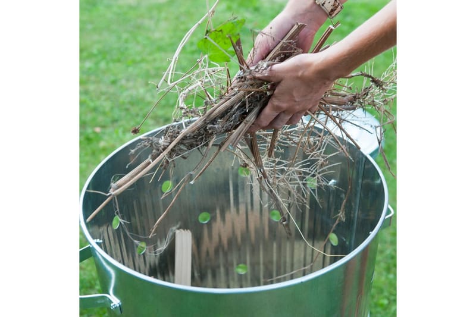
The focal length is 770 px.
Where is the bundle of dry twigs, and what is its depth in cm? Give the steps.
Pixel: (241, 118)
Edge pixels: (87, 220), (391, 71)
Span in the image = sqrt((391 - 87)^2 + (220 - 71)^2) = 339 px
Actual span ≈ 46.0 cm
Depth = focal length * actual span / span in the image = 770 * 46.0 / 339 = 104.5 cm
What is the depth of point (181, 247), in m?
1.310
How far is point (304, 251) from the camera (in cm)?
137.0
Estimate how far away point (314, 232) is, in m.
1.332
